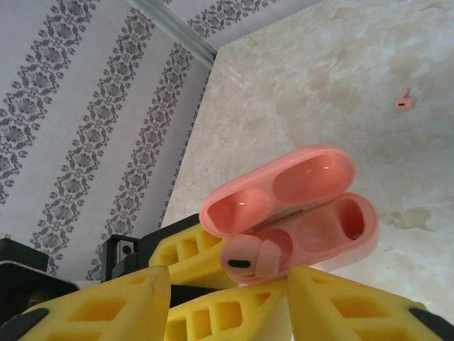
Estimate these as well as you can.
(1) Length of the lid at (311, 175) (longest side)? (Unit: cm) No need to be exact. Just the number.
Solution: 6
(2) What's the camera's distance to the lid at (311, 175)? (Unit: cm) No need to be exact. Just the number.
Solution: 10
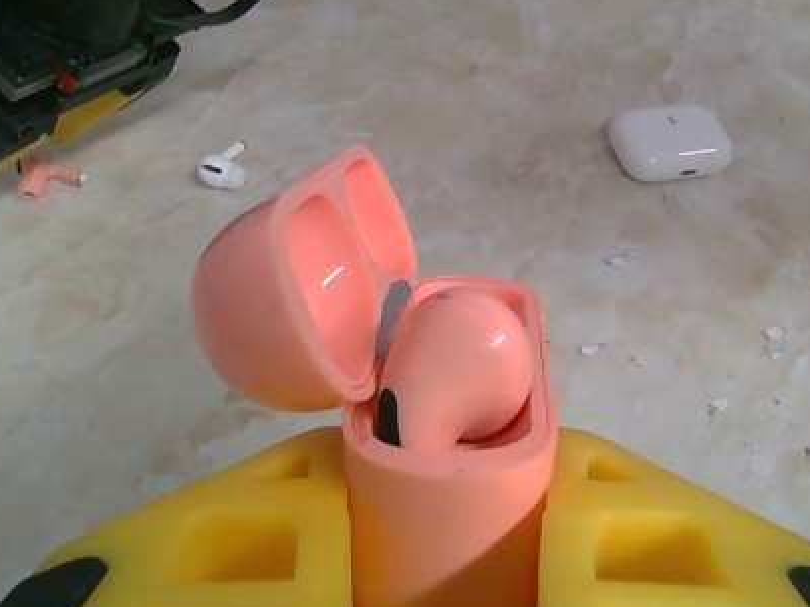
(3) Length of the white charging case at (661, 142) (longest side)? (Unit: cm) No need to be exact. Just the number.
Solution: 6
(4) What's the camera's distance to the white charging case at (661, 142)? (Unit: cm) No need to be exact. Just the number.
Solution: 40
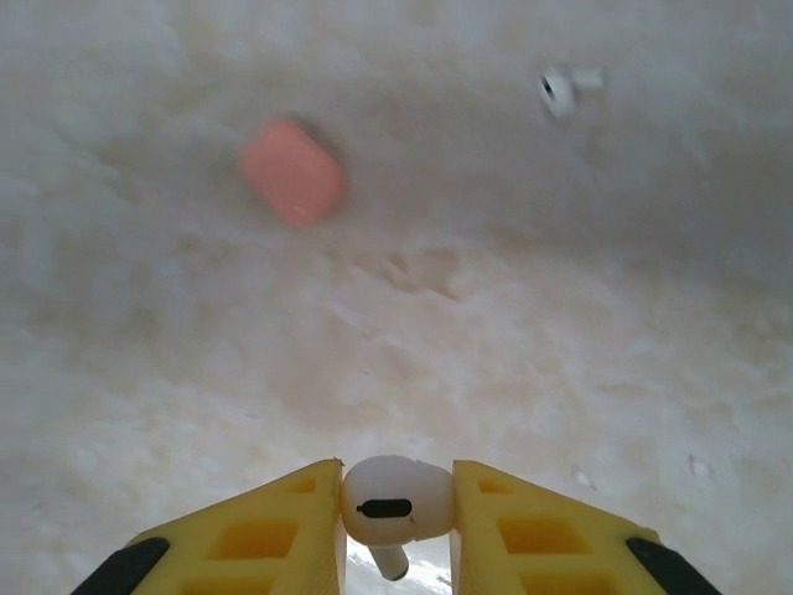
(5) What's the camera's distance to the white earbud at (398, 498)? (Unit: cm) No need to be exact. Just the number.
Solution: 8
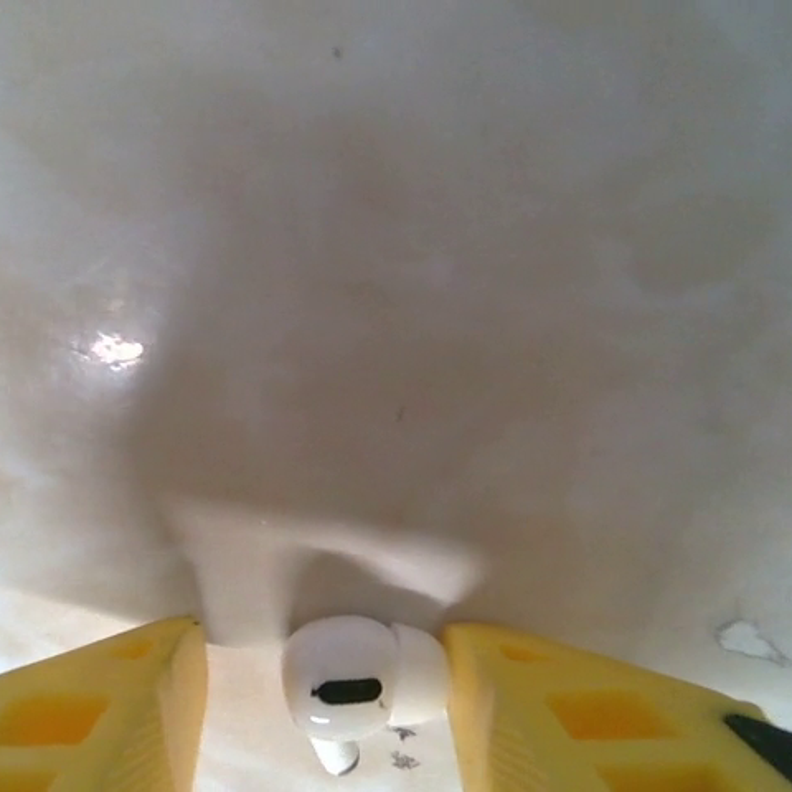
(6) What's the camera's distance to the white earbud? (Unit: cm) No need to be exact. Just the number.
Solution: 9
